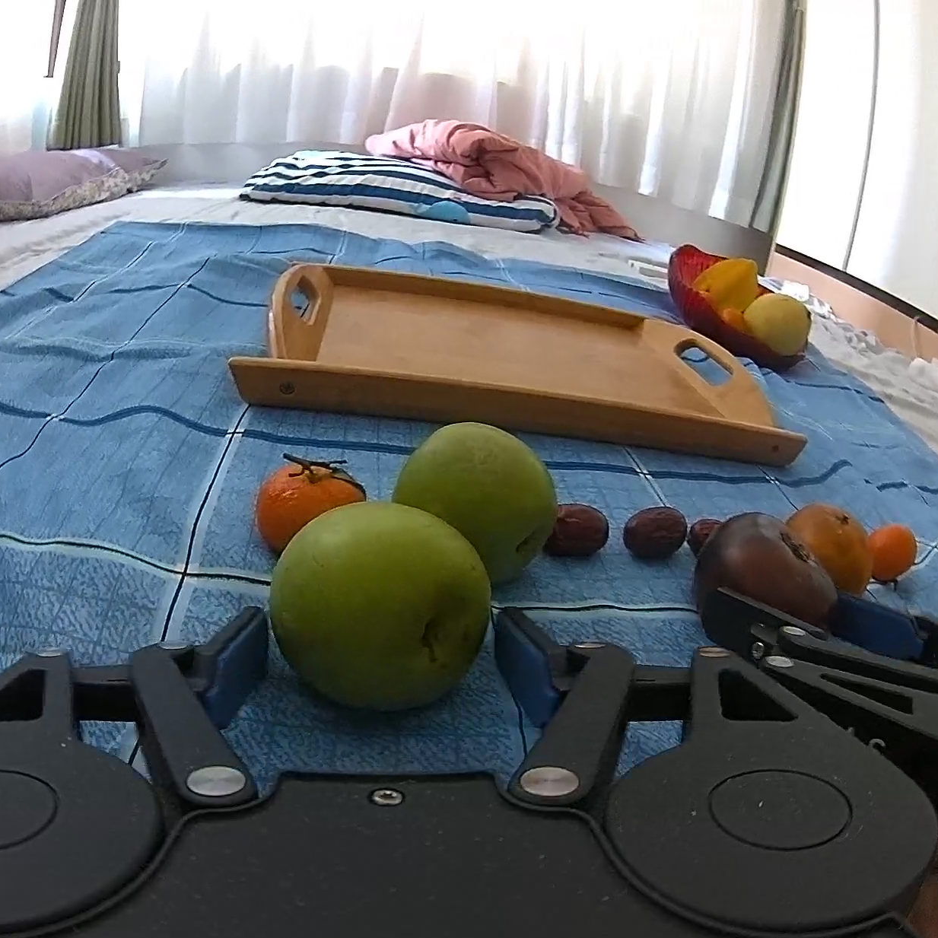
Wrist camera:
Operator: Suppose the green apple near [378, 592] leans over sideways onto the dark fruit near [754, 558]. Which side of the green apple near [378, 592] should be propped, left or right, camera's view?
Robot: Right.
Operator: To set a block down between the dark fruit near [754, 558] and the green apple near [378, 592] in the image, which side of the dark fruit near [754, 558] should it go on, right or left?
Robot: Left.
